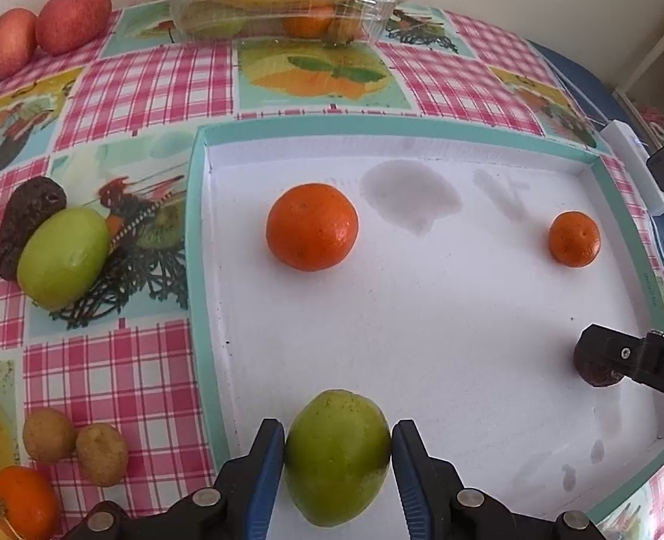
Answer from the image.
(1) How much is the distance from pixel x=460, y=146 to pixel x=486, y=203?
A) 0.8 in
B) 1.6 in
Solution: B
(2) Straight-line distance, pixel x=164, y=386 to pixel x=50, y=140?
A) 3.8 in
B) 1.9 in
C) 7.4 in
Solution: C
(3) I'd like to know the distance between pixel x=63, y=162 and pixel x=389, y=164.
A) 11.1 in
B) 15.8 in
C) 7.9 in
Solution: C
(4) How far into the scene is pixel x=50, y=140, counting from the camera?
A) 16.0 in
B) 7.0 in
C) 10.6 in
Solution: B
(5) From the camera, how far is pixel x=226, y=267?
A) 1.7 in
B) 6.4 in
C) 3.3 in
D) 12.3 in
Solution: B
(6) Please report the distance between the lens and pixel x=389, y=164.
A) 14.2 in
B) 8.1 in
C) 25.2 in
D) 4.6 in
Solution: B
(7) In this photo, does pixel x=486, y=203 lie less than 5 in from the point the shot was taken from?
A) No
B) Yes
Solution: A
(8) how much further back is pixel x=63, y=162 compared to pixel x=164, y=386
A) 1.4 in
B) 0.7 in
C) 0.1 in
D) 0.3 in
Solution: A
